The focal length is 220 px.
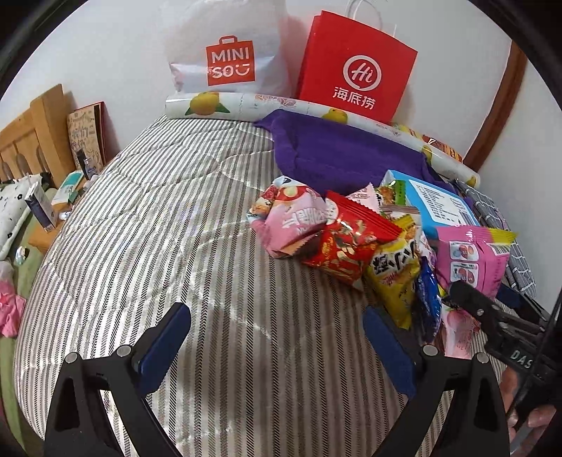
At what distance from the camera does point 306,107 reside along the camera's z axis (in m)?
0.339

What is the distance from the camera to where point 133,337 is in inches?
4.42

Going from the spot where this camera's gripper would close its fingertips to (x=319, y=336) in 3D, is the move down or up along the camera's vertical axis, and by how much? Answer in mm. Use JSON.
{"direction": "down", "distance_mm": 30}

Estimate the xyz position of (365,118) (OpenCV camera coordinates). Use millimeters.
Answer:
(180, -256, 359)

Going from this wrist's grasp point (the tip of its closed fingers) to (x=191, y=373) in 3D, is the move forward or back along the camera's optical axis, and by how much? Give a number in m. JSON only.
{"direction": "back", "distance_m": 0.022}

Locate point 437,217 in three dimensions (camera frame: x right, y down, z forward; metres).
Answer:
(0.158, -0.027, 0.169)

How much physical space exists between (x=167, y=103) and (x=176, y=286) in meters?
0.362

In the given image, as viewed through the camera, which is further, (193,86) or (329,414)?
(193,86)

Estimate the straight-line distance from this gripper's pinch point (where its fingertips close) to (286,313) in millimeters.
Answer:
22

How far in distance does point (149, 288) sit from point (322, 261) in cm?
12.9

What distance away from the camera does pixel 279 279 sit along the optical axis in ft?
0.539

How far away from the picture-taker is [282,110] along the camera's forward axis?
1.064ft

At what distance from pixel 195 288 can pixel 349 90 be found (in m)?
0.462

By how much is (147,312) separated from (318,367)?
0.403 feet

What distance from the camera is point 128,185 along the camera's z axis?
205 mm

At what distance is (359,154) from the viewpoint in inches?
13.69

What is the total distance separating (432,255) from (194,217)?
0.217 metres

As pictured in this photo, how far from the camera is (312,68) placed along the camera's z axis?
1.045 ft

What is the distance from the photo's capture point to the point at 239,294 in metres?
0.150

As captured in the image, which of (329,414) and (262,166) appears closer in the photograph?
(329,414)

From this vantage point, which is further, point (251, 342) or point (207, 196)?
point (207, 196)

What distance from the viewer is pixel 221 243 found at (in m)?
0.177

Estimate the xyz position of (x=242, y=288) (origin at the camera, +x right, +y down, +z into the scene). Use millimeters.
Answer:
(-25, 32, 153)

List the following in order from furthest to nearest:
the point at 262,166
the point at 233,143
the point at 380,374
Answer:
1. the point at 233,143
2. the point at 262,166
3. the point at 380,374

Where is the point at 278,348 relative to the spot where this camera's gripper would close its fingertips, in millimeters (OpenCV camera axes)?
(1, 33, 0)

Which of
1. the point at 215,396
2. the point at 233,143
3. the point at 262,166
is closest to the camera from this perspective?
the point at 215,396

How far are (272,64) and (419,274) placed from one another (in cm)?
40.6
